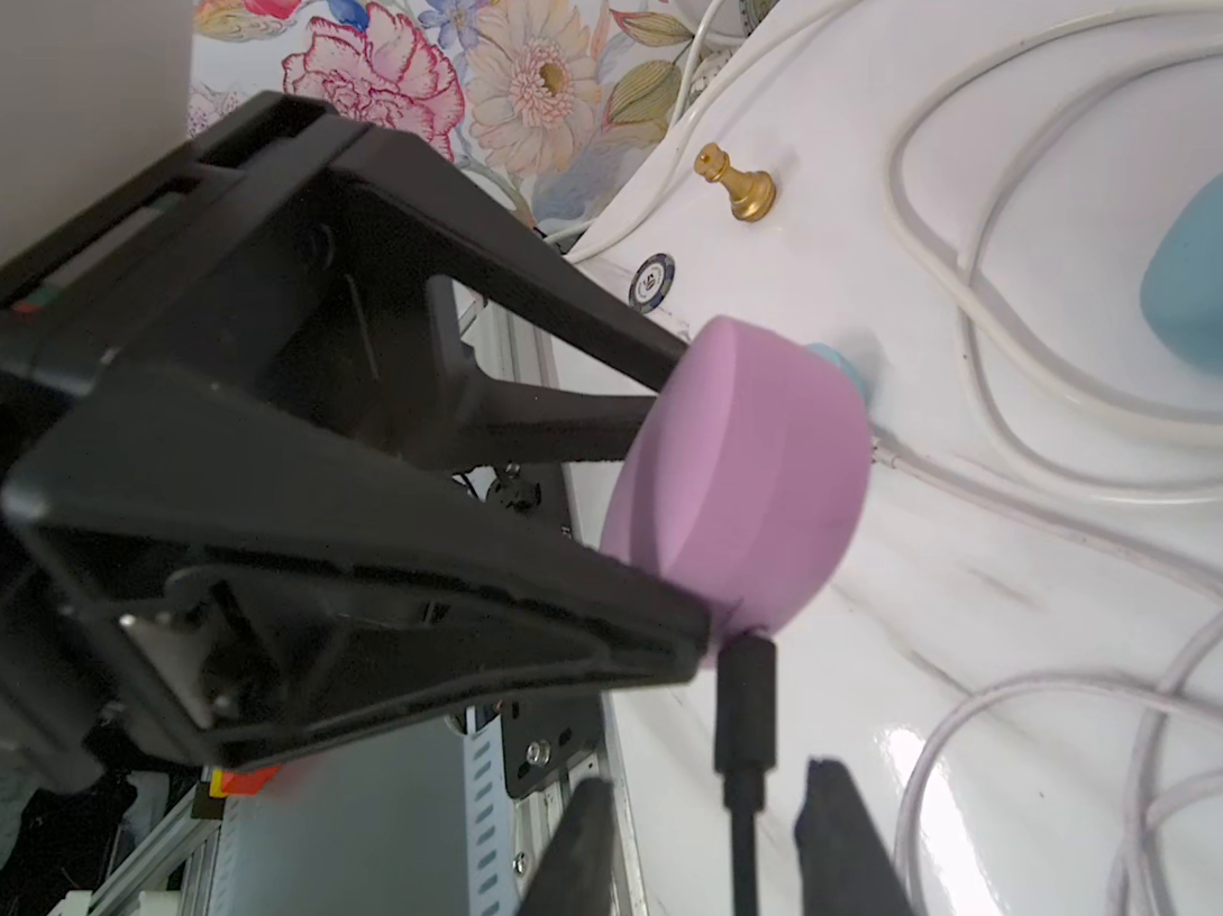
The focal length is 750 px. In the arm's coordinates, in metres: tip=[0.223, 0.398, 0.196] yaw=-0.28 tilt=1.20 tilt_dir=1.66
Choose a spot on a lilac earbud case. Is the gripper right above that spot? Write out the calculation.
Lilac earbud case: at (735, 491)
Spot straight below the gripper: (1131, 892)
Gap right in the image ≈ 0.022 m, ignoring height (the point only appears left of the landing spot because of the viewpoint)
Gap up in the image ≈ 0.031 m
Image right, in the arm's axes = (cos(yaw), sin(yaw)) = (cos(-0.28), sin(-0.28)) = (0.961, -0.276)
Image up, in the arm's axes = (-sin(yaw), cos(yaw)) = (0.276, 0.961)
Move = gap right × image right + gap up × image up = 0.022 × (0.961, -0.276) + 0.031 × (0.276, 0.961) = (0.030, 0.024) m
Goal = tip + move = (0.223, 0.398) + (0.030, 0.024) = (0.253, 0.422) m
Length of the move = √(0.030² + 0.024²) = 0.038 m
Lined up (within 0.02 m)? 0.038 ≥ 0.02, so no
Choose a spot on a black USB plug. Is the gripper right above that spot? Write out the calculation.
Black USB plug: at (746, 698)
Spot straight below the gripper: (1131, 892)
Gap right in the image ≈ 0.012 m, ignoring height (the point only appears left of the landing spot because of the viewpoint)
Gap up in the image ≈ 0.013 m
Image right, in the arm's axes = (cos(yaw), sin(yaw)) = (cos(-0.28), sin(-0.28)) = (0.961, -0.276)
Image up, in the arm's axes = (-sin(yaw), cos(yaw)) = (0.276, 0.961)
Move = gap right × image right + gap up × image up = 0.012 × (0.961, -0.276) + 0.013 × (0.276, 0.961) = (0.015, 0.009) m
Goal = tip + move = (0.223, 0.398) + (0.015, 0.009) = (0.238, 0.407) m
Length of the move = √(0.015² + 0.009²) = 0.017 m
Lined up (within 0.02 m)? 0.017 < 0.02, so yes
